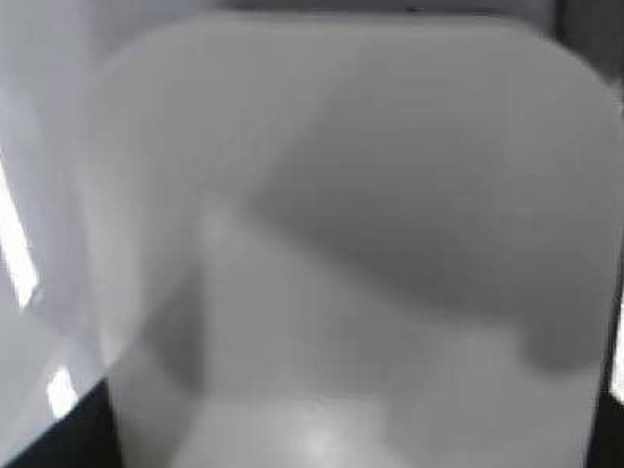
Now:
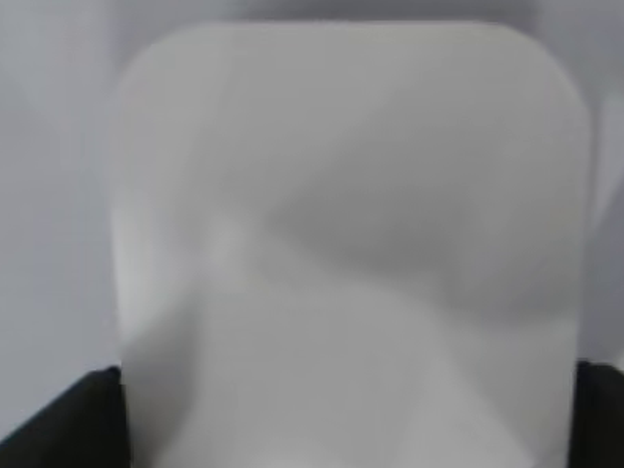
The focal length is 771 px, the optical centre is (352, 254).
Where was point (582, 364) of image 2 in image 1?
on the gripper
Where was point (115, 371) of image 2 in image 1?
on the gripper
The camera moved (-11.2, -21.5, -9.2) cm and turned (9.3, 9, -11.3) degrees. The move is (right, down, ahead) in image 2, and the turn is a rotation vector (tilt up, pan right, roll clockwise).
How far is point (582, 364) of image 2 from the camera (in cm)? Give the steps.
Same point in image 1: it moves with the camera, so can't triangulate
Estimated depth ≈ 11.8 cm
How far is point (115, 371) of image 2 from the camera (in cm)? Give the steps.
Same point in image 1: it moves with the camera, so can't triangulate
Estimated depth ≈ 11.9 cm
